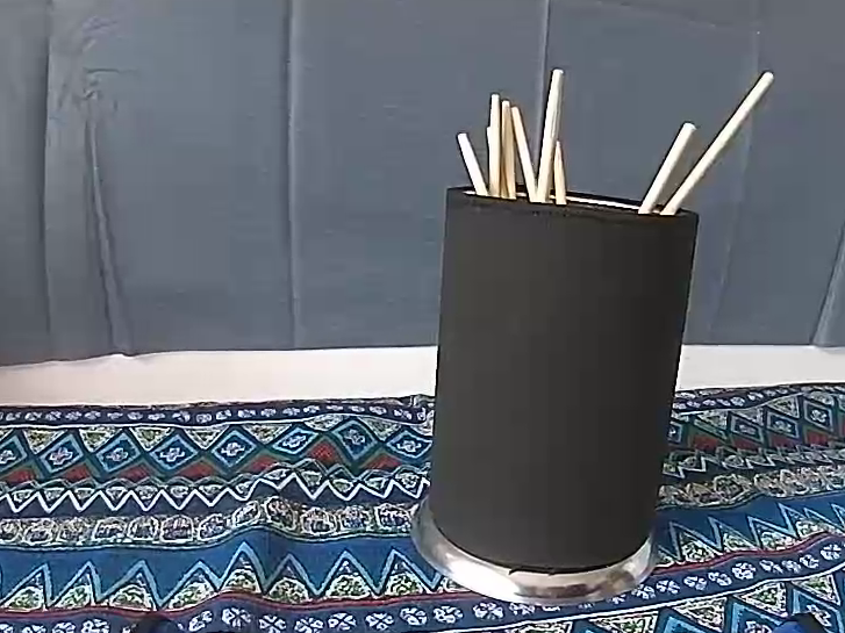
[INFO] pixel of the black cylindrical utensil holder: 556,385
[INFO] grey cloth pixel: 431,36
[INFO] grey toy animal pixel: no grey toy animal visible
